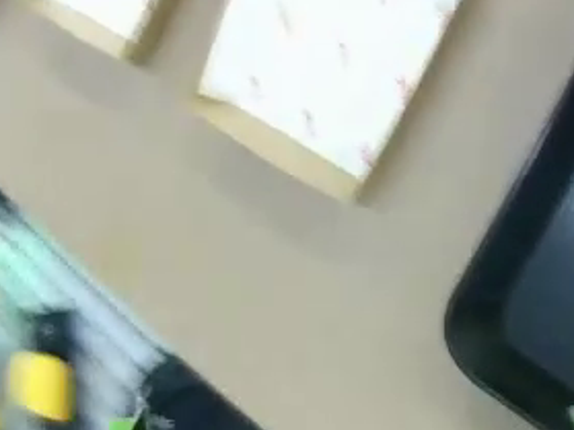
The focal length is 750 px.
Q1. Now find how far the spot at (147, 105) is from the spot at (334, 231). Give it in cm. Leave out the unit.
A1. 16.5

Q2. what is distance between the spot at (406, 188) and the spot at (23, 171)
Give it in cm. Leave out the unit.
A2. 31.8

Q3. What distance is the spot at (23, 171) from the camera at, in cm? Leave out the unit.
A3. 55.7

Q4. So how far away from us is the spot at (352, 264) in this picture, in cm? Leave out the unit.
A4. 40.0

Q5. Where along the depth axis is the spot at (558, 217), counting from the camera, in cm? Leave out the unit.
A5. 34.0

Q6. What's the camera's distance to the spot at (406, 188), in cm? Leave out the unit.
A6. 38.5

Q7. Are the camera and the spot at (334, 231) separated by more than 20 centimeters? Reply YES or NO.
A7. YES

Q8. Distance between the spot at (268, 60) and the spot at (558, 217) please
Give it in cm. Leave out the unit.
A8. 19.3

